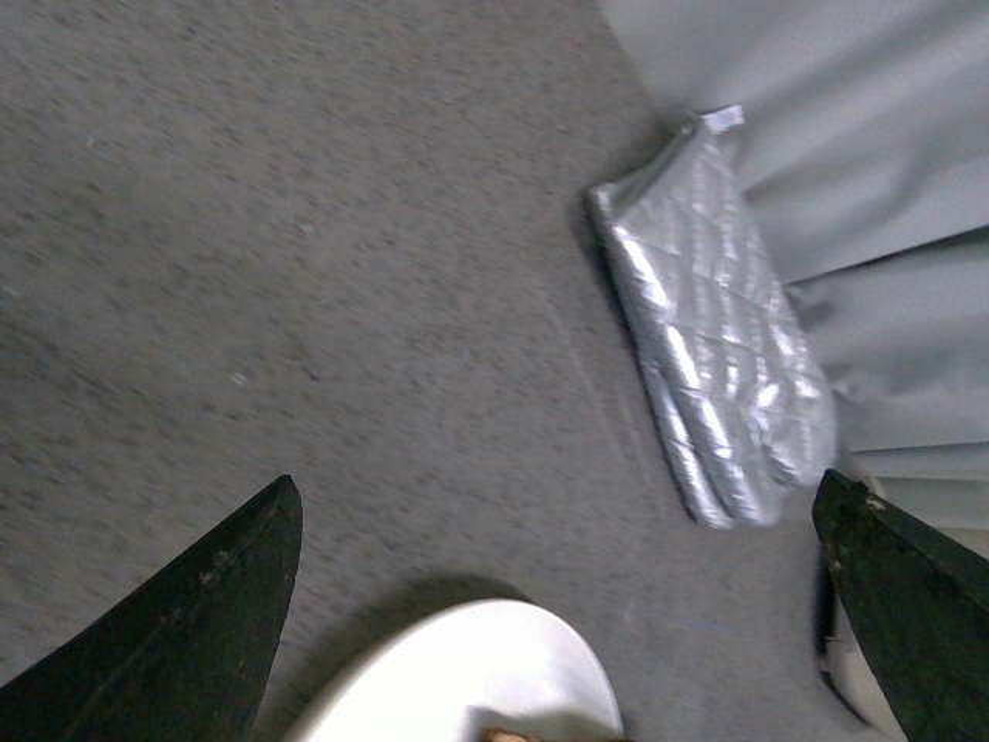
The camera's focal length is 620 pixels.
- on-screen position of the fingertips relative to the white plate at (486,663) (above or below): above
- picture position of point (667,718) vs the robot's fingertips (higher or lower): lower
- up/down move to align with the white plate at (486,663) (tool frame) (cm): down 14.8
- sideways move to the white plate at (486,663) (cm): left 1.3
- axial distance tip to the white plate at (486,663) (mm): 73
